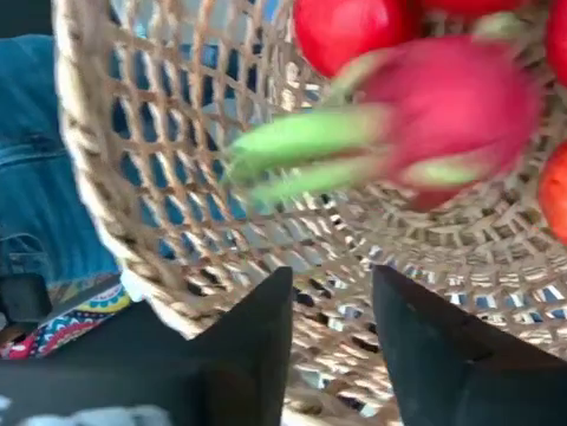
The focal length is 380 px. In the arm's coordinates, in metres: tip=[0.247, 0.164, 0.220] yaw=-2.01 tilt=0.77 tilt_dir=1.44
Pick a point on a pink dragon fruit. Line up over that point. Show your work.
Pink dragon fruit: at (435, 113)
Going straight down, the gripper lands at: (469, 169)
Offset right in the image ≈ -0.019 m
Offset up in the image ≈ 0.022 m
Image right, in the arm's axes = (cos(yaw), sin(yaw)) = (cos(-2.01), sin(-2.01)) = (-0.425, -0.905)
Image up, in the arm's axes = (-sin(yaw), cos(yaw)) = (0.905, -0.425)
Move = offset right × image right + offset up × image up = -0.019 × (-0.425, -0.905) + 0.022 × (0.905, -0.425) = (0.028, 0.008) m
New position = tip + move = (0.247, 0.164) + (0.028, 0.008) = (0.275, 0.172) m
Length of the move = √(0.028² + 0.008²) = 0.029 m
Lined up before the move (within 0.02 m)? 0.029 ≥ 0.02, so no
